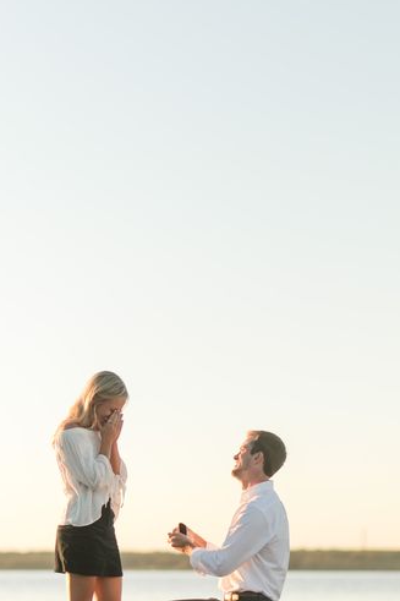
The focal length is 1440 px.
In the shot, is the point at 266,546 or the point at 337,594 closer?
the point at 266,546

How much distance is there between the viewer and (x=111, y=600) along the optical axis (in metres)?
7.09

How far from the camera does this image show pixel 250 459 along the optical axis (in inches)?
281

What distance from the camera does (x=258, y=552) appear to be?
7.06 m

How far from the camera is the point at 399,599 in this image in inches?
1950

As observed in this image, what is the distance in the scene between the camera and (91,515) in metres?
7.00

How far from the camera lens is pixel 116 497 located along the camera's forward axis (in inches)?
284

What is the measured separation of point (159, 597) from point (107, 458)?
141 ft

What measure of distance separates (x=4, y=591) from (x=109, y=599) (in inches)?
2185

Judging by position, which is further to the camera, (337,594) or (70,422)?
(337,594)

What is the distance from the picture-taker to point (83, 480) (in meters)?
7.01

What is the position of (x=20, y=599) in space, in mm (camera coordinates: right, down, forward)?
(-6453, 10716, 51091)

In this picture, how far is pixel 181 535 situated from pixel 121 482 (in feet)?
1.39

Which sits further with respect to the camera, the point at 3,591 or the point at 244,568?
the point at 3,591

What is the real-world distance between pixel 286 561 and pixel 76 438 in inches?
48.0

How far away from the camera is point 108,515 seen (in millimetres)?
7138

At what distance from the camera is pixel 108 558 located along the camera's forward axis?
7.06 m

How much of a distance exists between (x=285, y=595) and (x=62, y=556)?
159 feet

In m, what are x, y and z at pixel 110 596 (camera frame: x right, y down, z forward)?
(-0.44, 1.47, 7.09)

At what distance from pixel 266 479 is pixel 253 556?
1.28 feet

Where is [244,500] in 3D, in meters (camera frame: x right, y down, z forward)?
(0.22, 1.00, 7.15)
